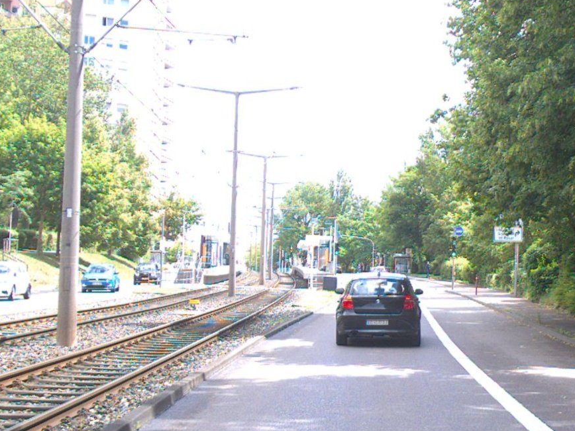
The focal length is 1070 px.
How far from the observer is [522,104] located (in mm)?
21000

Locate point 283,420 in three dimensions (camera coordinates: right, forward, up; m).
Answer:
(-0.05, 10.87, -1.99)

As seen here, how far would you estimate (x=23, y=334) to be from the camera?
2427 cm

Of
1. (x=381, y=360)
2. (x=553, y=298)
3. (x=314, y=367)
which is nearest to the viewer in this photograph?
(x=314, y=367)

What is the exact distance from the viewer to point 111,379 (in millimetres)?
15542

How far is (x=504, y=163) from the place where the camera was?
21.2 meters

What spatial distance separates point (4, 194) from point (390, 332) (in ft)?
202

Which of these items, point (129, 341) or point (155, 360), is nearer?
point (155, 360)

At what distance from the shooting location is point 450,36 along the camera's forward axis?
3796 cm

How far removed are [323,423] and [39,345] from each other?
37.5 ft

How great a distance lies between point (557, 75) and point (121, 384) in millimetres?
12082

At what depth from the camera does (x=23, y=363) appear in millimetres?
17169

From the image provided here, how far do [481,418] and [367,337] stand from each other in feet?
31.1

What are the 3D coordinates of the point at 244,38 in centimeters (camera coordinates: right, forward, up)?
(-82, 2139, 332)

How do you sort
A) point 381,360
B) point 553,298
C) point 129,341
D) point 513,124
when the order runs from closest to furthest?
point 381,360
point 513,124
point 129,341
point 553,298

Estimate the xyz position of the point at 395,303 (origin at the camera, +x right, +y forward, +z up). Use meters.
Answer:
(2.05, 20.15, -1.59)

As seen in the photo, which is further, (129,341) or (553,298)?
(553,298)

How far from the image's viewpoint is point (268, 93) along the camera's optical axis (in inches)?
2179

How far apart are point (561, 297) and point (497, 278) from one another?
120 feet

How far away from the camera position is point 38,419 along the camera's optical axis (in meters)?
11.6

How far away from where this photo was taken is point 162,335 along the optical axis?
2439 cm

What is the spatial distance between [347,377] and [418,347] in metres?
5.99

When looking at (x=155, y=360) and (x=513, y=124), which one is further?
(x=513, y=124)
